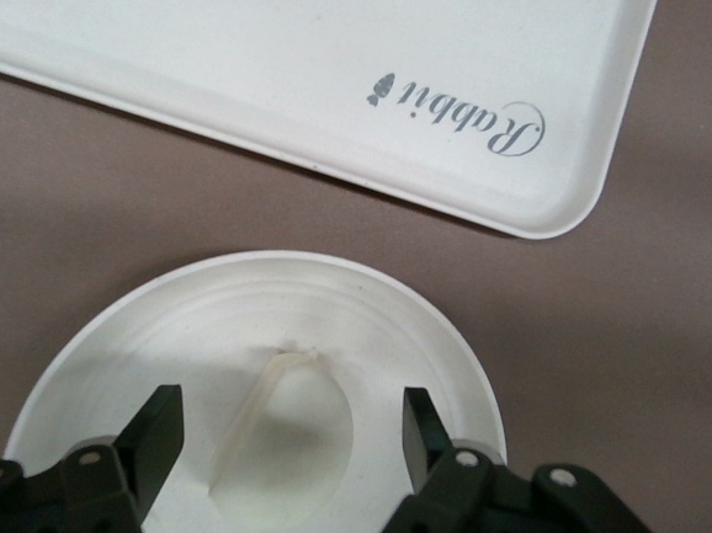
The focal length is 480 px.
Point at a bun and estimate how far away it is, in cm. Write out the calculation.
Position in the image: (290, 417)
Edge pixels: (236, 416), (341, 476)
Apparent span = √((341 − 236)² + (476 − 416)²) = 121 px
Real span ≈ 4.2 cm
Depth = focal length × real span / apparent span = 480 × 4.2 / 121 = 16.7 cm
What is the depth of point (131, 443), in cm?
11.9
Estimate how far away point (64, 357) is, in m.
0.165
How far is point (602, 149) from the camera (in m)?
0.222
